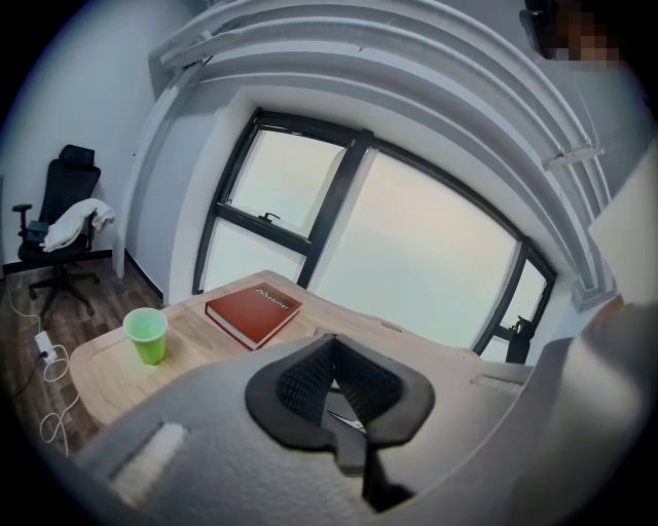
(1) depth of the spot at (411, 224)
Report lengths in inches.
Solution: About 38.8 inches.
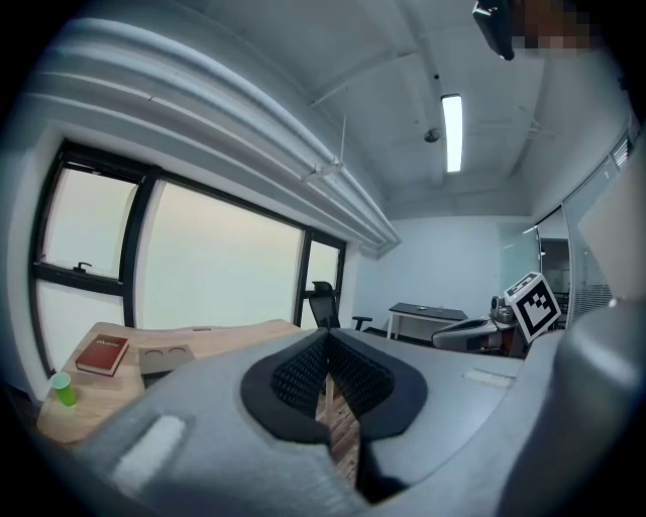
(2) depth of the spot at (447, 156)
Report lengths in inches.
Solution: About 54.3 inches.
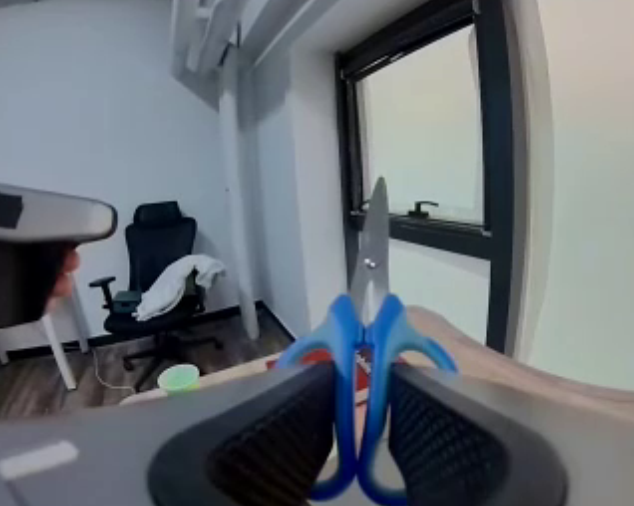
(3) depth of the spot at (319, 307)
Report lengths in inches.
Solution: About 65.9 inches.
